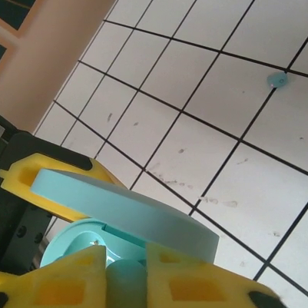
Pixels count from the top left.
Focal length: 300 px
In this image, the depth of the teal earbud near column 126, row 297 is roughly 7.5 centimeters.
